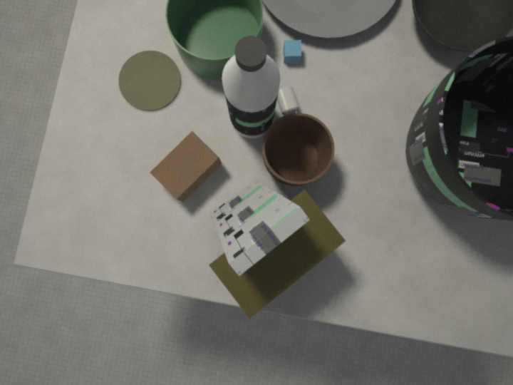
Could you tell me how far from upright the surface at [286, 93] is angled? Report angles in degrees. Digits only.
89
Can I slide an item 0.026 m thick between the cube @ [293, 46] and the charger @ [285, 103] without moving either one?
Yes
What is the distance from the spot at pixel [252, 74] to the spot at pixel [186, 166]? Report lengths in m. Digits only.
0.178
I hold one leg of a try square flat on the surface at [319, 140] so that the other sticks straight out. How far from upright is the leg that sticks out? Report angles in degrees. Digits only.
83
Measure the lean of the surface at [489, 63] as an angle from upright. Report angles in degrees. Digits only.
5
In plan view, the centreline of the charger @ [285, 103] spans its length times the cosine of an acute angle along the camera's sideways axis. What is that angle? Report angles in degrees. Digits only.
72
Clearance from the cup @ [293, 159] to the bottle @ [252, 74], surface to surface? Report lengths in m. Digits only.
0.009
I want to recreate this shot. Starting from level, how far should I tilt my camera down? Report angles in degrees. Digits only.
84
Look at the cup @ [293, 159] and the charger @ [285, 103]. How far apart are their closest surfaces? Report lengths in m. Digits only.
0.009
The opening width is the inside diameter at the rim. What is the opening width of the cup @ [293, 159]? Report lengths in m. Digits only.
0.086
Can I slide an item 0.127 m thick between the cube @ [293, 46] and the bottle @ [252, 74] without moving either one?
No
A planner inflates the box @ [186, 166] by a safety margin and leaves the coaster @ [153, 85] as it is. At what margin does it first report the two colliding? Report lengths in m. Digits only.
0.068
